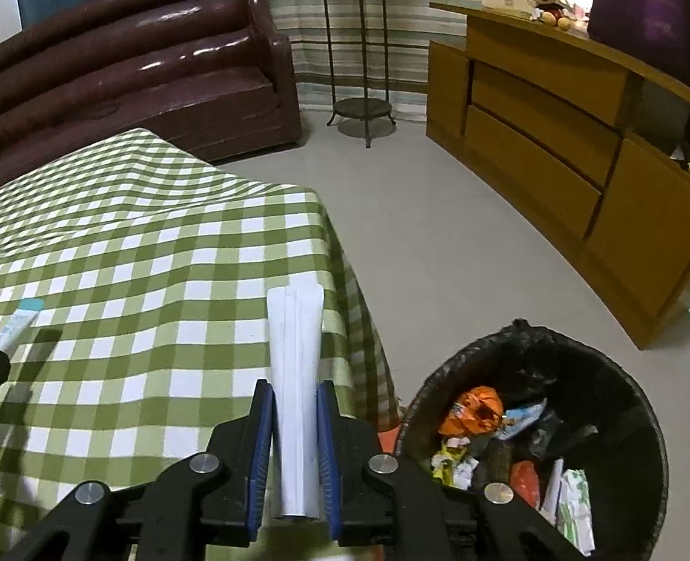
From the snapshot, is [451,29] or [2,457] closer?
[2,457]

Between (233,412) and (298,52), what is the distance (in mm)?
2138

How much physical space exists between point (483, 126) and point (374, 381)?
1.213 metres

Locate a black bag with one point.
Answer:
(623, 394)

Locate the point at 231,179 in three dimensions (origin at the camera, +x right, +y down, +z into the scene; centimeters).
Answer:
(-11.3, -10.4, 35.9)

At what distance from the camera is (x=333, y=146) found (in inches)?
64.52

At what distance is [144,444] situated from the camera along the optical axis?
0.128m

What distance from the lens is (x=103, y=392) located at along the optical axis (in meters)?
0.147

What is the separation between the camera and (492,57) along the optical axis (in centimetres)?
102.7

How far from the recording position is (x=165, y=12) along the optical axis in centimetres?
140.9

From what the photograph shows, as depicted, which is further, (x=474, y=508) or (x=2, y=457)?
(x=2, y=457)

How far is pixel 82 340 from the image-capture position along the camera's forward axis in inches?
6.66

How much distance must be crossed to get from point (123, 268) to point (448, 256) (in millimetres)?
1005

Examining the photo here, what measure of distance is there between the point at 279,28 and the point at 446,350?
1875 millimetres

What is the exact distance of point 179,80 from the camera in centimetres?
154.6

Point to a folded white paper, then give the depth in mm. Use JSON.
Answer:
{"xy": [295, 358], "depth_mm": 126}

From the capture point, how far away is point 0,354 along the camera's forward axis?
0.125 metres

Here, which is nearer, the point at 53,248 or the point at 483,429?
the point at 53,248

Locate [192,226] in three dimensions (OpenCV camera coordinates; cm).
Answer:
(-9.9, -3.6, 23.0)
